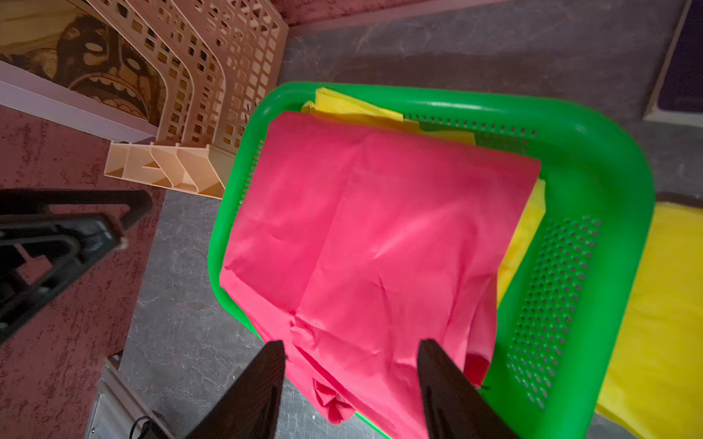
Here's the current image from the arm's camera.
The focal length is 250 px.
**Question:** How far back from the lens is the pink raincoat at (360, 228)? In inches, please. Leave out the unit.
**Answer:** 8.5

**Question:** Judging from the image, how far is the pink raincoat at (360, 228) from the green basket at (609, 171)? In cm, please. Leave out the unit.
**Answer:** 17.5

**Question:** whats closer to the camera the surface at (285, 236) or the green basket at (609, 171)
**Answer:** green basket at (609, 171)

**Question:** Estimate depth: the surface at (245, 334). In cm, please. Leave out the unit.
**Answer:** 40.6

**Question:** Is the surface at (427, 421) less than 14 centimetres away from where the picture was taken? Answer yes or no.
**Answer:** Yes

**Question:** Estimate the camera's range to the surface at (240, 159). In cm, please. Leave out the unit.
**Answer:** 32.5

